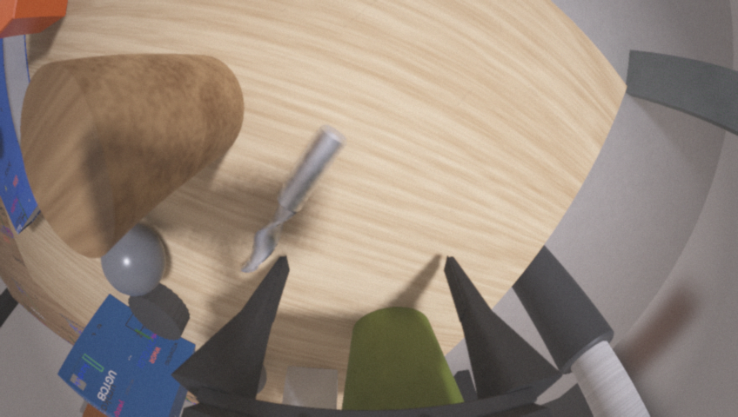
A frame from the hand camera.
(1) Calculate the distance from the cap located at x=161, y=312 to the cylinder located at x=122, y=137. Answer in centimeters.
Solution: roughly 16.0cm
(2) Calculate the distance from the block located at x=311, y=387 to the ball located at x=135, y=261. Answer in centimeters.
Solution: roughly 16.0cm
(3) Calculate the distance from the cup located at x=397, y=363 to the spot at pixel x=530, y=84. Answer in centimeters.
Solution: roughly 15.0cm
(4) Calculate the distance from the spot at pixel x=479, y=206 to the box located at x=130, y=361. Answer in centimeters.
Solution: roughly 27.8cm
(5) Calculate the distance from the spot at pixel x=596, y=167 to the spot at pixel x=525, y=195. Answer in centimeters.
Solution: roughly 153.6cm
